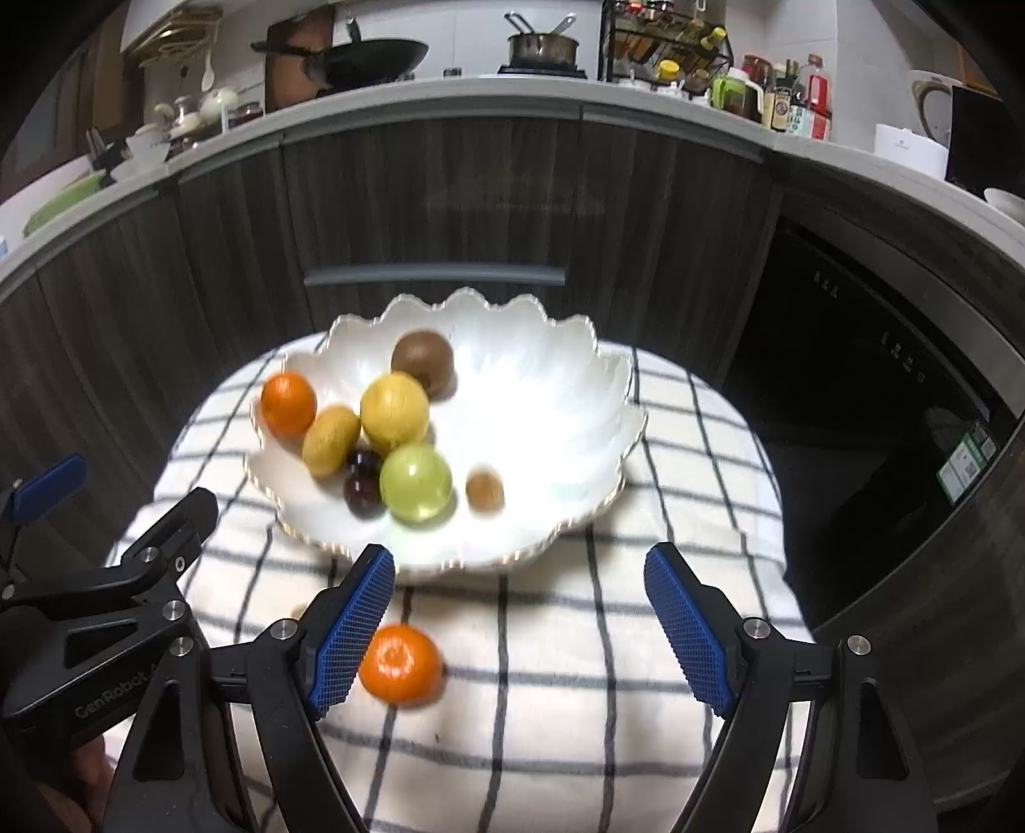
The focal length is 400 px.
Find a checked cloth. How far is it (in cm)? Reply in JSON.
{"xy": [640, 673], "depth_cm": 19.4}
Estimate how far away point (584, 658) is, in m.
0.20
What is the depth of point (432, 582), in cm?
23.6
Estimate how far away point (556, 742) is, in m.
0.17
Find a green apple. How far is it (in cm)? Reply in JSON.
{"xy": [414, 482], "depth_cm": 23.6}
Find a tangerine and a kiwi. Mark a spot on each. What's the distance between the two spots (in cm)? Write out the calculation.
Tangerine: at (288, 404), depth ~ 24.1 cm
Kiwi: at (423, 362), depth ~ 32.0 cm
Offset across the image ~ 8.9 cm
Depth offset = 32.0 - 24.1 = 7.9 cm
Distance = sqrt(offset across the image**2 + depth offset**2) = sqrt(8.9**2 + 7.9**2) = 11.9 cm
